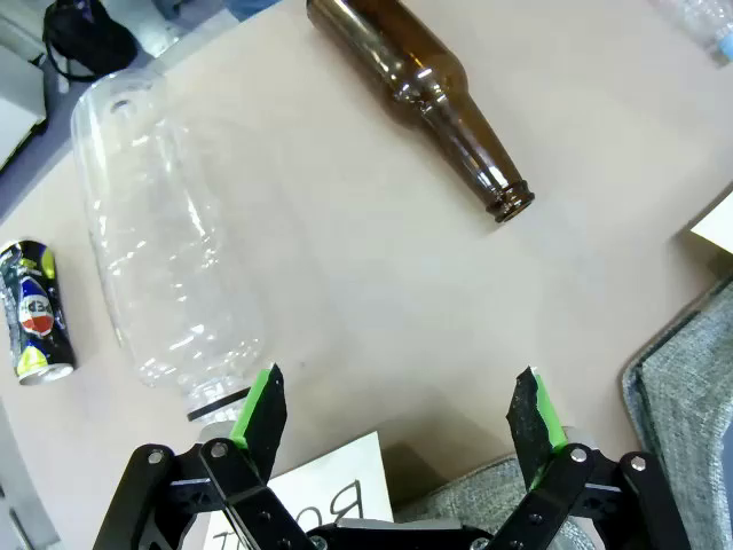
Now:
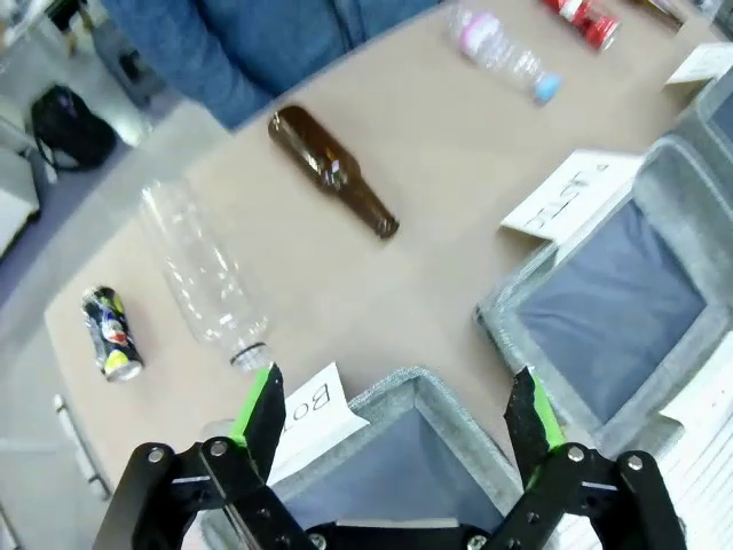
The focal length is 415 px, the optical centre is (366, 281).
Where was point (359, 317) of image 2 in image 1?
[428, 356]
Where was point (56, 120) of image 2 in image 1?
[69, 25]
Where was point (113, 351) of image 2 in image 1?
[28, 345]
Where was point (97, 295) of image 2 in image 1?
[16, 254]
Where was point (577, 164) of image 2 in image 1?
out of view
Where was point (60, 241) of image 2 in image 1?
[64, 156]
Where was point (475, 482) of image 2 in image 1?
out of view
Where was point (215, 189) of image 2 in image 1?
[206, 95]
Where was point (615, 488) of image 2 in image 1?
on the gripper
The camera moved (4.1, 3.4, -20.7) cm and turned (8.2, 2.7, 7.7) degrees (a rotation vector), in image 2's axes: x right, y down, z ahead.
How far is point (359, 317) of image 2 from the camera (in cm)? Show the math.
Match in image 1: (428, 356)
Lens distortion: small
Corrected for the turn = (428, 356) rotated by (-8.2, -2.7, -7.7) degrees = (424, 410)
Parallax in y = 410 - 317 = 93 px
Pixels from centre = 410 - 281 = 129 px
Depth = (focal length · move down - pixels from centre · move ahead) / parallax = (415 · 3.4 - 129 · (-20.7)) / 93 = (1411 - (-2670.3)) / 93 = 4081.3 / 93 = 43.9 cm
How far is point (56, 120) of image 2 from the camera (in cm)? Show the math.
Match in image 1: (69, 25)
Lens distortion: too large to triangulate
Depth by eye ≈ 129.3 cm
